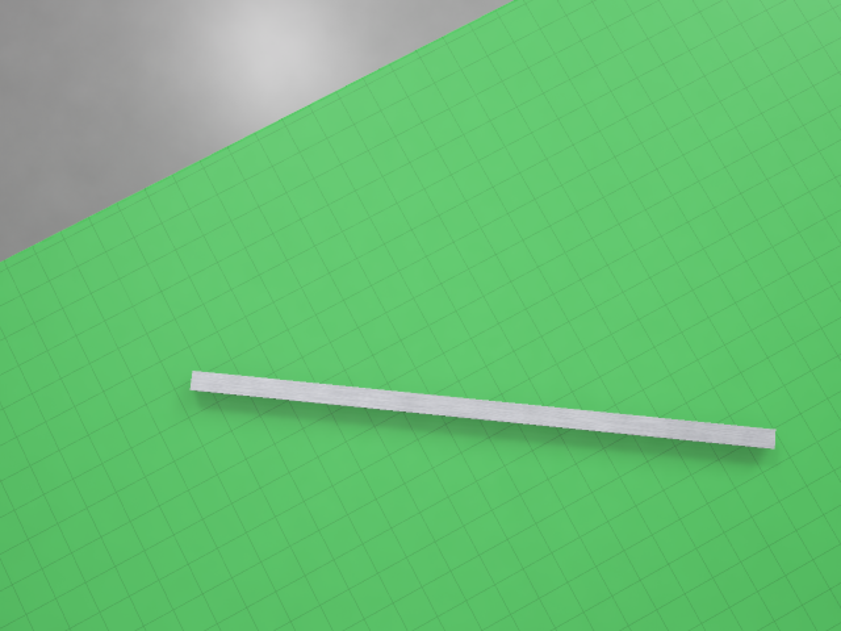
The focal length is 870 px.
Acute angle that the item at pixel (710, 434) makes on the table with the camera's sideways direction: 6 degrees
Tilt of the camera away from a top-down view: 7 degrees
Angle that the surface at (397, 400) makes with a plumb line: 90 degrees
